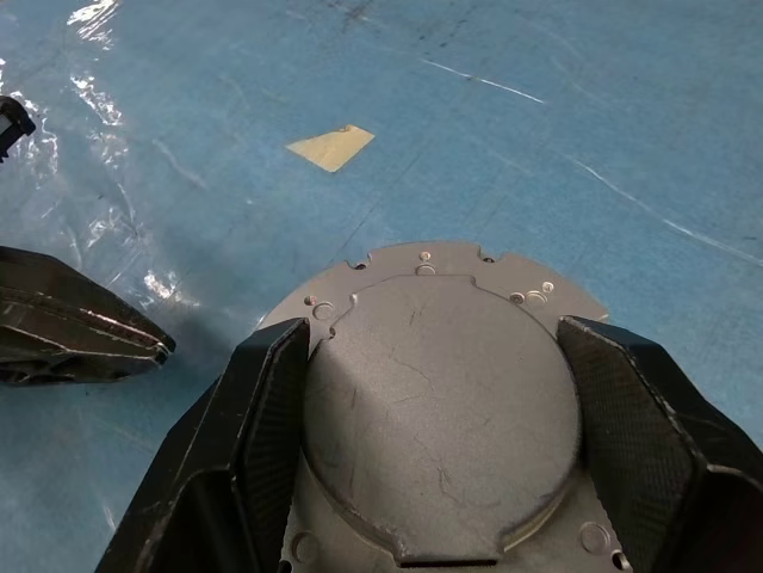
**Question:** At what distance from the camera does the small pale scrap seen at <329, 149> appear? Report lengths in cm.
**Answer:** 19.5 centimetres

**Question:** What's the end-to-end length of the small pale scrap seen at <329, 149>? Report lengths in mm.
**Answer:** 29 millimetres

